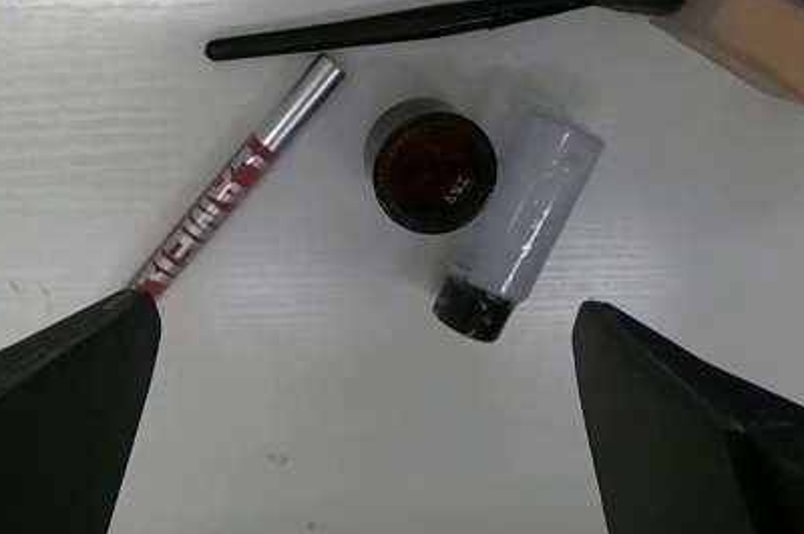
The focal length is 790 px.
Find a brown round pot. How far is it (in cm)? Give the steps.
Location: (433, 163)
Edge pixels: (381, 118), (478, 215)
Span in the image = sqrt((478 - 381)^2 + (215 - 118)^2) = 137 px
True span: about 5.1 cm
Distance = focal length * true span / span in the image = 790 * 5.1 / 137 = 29.4 cm
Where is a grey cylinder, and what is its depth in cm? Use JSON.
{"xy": [519, 227], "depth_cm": 29.5}
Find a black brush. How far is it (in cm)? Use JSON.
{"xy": [433, 17], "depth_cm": 28.6}
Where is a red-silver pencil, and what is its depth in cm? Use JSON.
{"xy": [238, 177], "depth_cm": 29.2}
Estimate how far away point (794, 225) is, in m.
0.349
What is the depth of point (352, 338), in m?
0.334
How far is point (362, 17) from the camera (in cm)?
29.1
